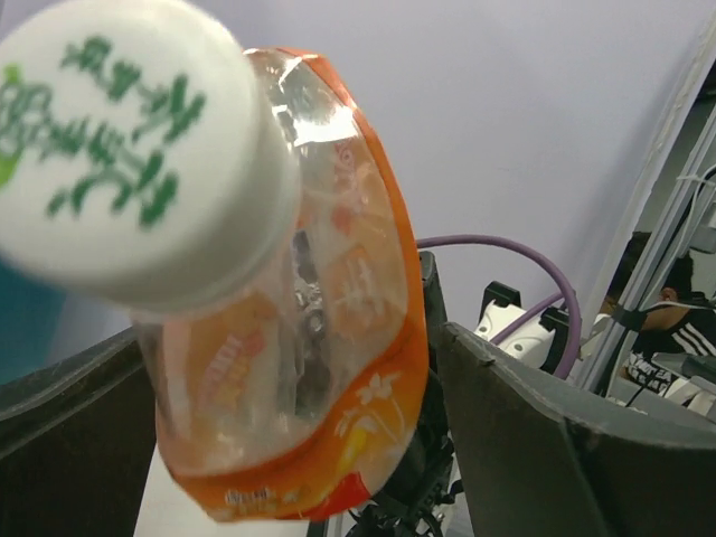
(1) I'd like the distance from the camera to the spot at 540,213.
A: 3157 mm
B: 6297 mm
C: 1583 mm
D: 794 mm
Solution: D
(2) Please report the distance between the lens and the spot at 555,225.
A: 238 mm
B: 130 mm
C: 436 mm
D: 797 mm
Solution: D
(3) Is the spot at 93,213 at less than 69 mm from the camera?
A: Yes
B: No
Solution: A
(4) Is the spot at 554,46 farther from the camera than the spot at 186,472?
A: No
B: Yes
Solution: B
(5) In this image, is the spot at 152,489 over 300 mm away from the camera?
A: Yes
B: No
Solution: A
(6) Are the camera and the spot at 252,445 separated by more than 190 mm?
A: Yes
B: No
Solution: B
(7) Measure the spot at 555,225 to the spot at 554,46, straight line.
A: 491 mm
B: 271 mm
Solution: B
